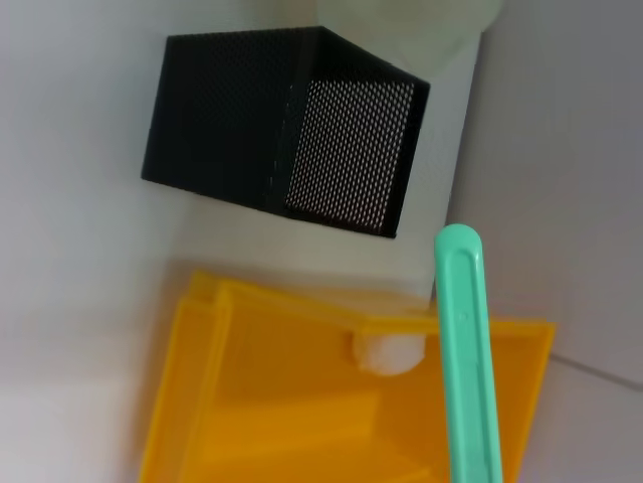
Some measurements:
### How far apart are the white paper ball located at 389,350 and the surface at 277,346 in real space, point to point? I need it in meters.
0.074

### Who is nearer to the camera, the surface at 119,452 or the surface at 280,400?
surface at 119,452

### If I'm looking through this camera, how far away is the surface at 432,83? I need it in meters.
0.446

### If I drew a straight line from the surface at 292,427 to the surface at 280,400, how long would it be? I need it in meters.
0.026

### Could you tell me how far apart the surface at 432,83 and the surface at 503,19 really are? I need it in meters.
0.077

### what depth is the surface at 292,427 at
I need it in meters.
0.417

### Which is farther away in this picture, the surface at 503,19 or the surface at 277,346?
surface at 503,19

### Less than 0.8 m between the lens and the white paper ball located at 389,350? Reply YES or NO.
YES

